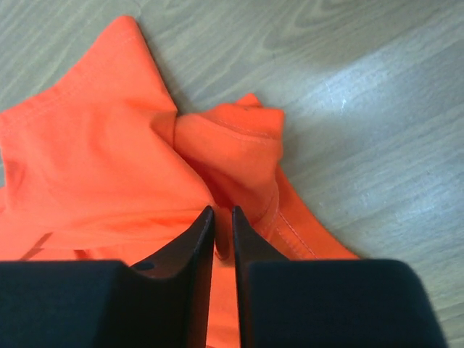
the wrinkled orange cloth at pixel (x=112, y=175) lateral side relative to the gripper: left
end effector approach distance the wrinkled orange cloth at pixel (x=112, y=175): 44 mm
